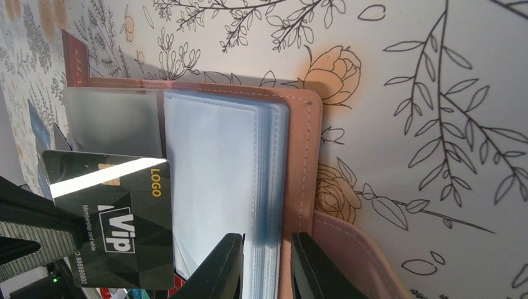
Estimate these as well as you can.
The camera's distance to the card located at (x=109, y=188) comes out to 12.7 cm.
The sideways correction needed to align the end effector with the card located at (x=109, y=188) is 7.7 cm left.
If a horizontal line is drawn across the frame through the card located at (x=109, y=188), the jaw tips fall below it.
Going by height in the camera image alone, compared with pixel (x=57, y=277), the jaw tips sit higher.
